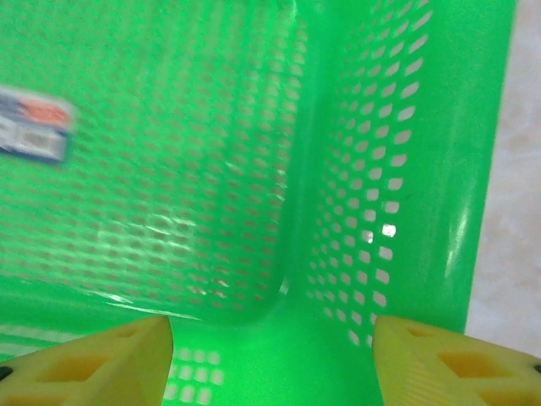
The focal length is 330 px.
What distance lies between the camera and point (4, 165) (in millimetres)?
172

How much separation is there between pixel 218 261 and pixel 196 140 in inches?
2.64

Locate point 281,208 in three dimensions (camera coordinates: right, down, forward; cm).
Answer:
(0.6, 0.1, 17.9)

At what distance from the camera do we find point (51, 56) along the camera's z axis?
0.563 feet

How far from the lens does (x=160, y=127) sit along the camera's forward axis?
0.597 feet

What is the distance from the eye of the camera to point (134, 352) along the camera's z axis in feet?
0.230

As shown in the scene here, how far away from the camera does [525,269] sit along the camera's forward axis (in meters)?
0.168

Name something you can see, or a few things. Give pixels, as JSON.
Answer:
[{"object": "green basket", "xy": [397, 168]}]

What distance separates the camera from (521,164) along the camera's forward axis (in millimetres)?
169

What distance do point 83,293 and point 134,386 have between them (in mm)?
130

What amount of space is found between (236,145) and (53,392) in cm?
14.2

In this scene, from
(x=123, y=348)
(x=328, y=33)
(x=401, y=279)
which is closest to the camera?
(x=123, y=348)

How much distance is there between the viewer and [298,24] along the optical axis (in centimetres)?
17.9

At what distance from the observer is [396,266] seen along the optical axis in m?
0.102

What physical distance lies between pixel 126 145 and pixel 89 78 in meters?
0.039

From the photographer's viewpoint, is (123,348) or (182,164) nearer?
(123,348)

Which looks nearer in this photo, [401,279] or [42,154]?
[401,279]

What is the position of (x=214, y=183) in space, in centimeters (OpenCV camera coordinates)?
(-3.1, -1.2, 18.2)
